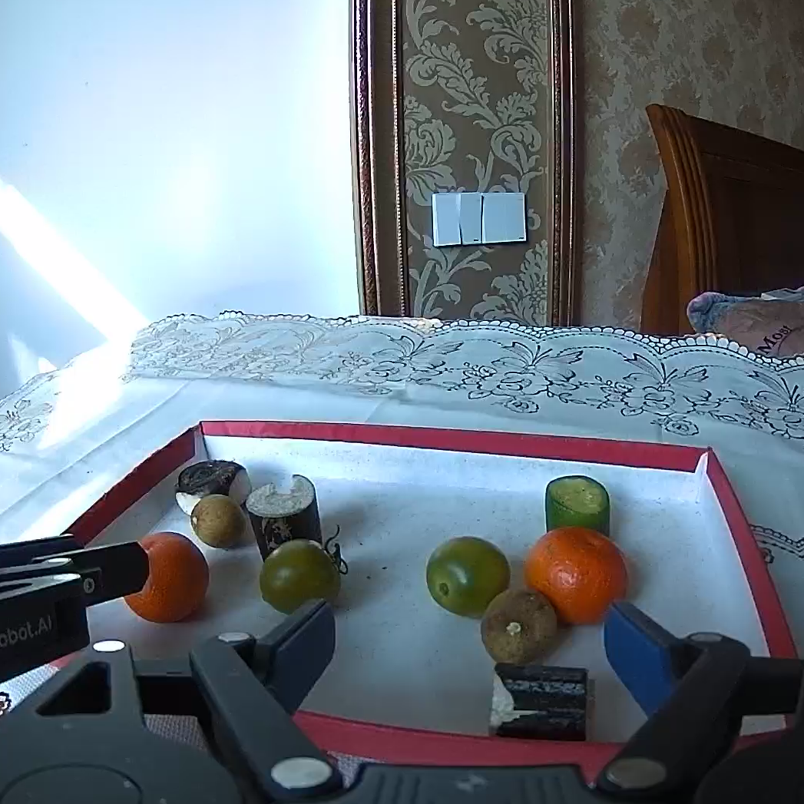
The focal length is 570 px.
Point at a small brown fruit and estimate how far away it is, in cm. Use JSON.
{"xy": [517, 622], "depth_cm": 20.2}
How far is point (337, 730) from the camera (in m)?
0.153
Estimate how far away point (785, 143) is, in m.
1.209
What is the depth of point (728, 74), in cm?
103.7
